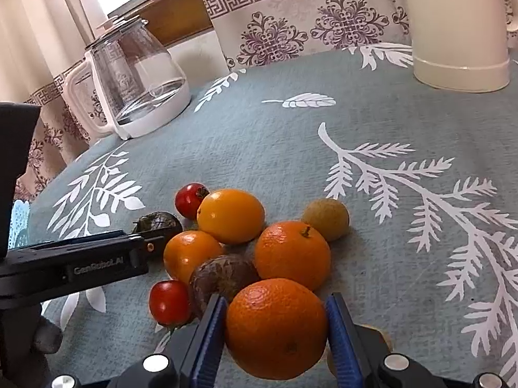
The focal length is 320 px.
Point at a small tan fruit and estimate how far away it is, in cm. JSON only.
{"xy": [326, 218], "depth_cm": 18.1}
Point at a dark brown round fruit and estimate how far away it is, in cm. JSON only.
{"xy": [222, 279], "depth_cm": 16.1}
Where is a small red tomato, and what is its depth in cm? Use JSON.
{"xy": [170, 301], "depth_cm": 17.2}
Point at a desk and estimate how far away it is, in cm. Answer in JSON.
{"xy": [409, 210], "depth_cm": 18.9}
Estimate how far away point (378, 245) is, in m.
0.179
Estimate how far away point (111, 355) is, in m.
0.176
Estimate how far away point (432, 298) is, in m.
0.143
